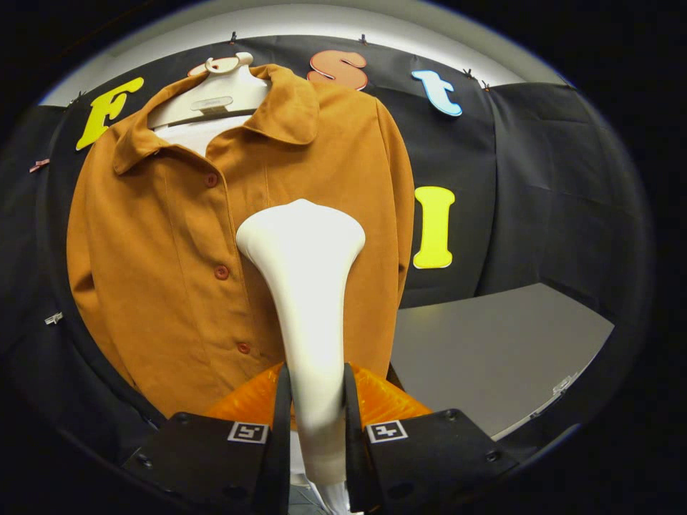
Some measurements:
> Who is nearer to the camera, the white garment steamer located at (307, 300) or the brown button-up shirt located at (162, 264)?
white garment steamer
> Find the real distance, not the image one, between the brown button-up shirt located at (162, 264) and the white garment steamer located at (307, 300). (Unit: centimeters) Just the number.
17
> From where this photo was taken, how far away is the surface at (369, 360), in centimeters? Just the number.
24
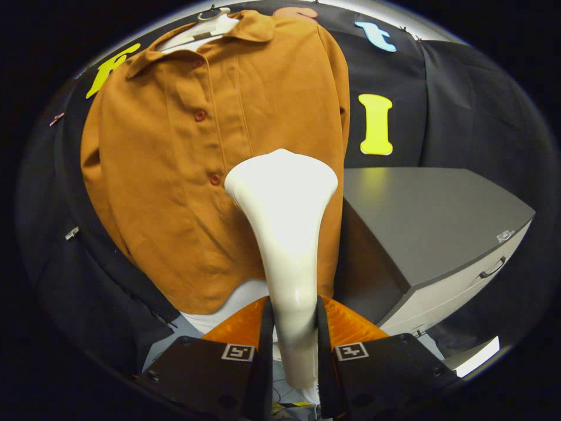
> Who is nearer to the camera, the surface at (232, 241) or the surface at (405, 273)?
surface at (405, 273)
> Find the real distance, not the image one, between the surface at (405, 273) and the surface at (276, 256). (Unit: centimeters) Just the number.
11
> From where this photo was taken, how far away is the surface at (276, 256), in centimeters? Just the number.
13
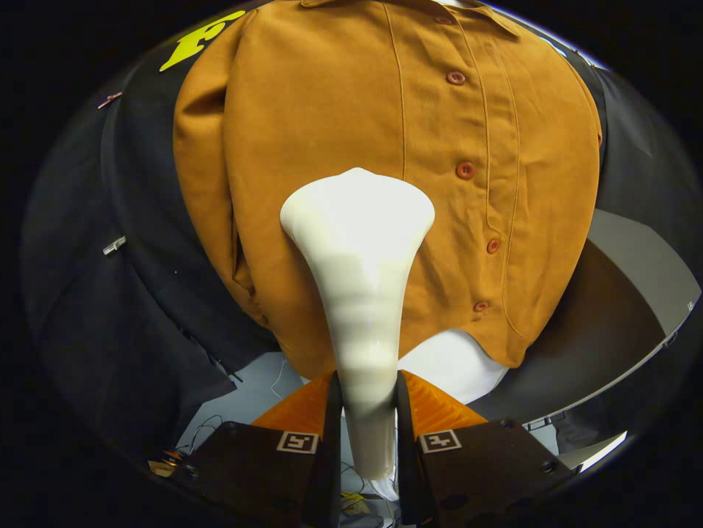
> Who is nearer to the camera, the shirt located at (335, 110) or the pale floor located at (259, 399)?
shirt
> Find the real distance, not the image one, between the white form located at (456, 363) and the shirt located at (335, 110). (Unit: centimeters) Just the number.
34
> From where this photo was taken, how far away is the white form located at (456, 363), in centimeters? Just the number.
27
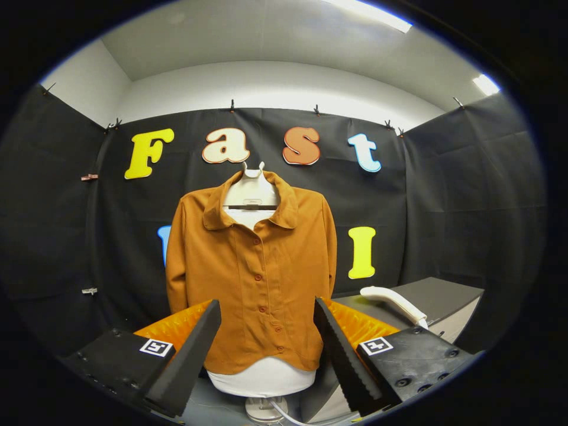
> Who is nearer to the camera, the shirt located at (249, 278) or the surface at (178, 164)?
shirt located at (249, 278)
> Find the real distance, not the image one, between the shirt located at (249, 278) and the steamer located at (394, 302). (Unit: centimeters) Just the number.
41
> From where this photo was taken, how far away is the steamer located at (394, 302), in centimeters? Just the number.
43
